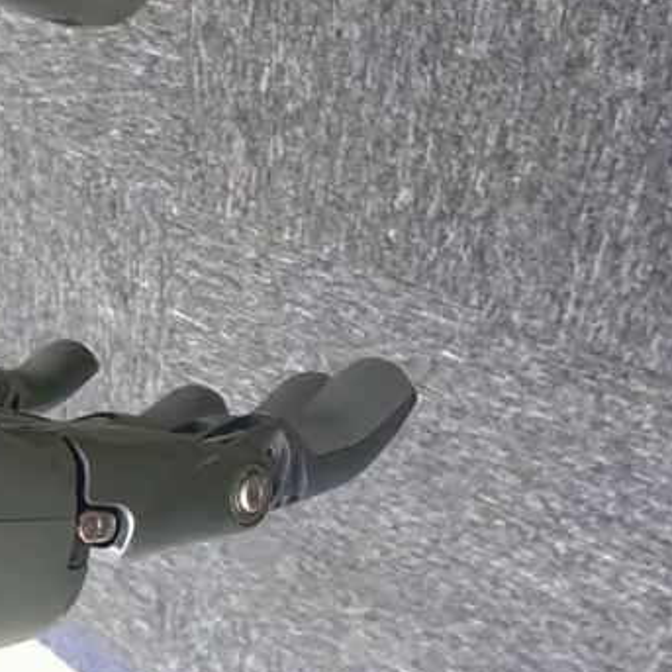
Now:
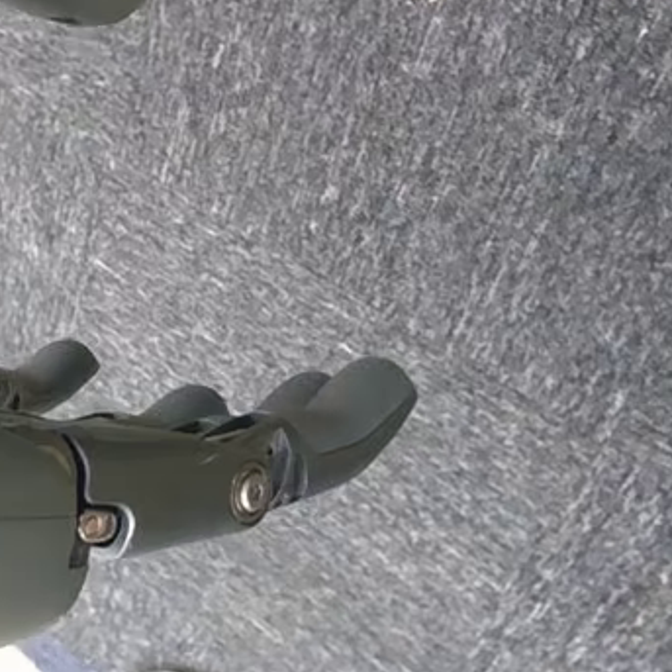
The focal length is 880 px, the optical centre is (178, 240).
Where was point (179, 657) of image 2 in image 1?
out of view
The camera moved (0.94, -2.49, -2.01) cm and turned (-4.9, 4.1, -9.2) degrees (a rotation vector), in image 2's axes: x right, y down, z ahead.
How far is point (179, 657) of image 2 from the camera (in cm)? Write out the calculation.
Match in image 1: out of view, so can't triangulate
Depth: about 77.5 cm
